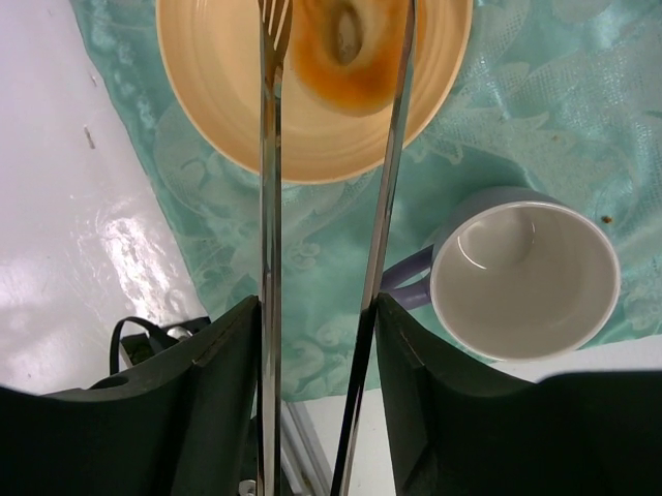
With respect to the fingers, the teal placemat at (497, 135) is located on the right.
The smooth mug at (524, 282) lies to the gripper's right.
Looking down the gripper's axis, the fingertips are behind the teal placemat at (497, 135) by 14.3 cm.
